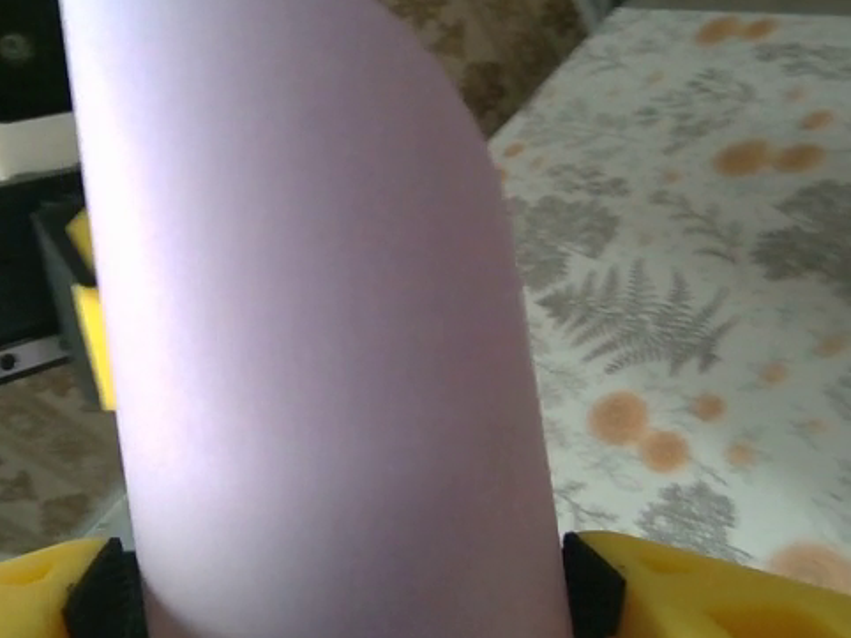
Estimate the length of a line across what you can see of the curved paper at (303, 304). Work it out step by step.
Real size ~ 5.0 cm
Edge pixels: (111, 333), (516, 274)
Apparent size = sqrt((516 - 111)**2 + (333 - 274)**2) = 409 px
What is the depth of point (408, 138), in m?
0.08
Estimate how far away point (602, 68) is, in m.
0.72
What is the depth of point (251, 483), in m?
0.07
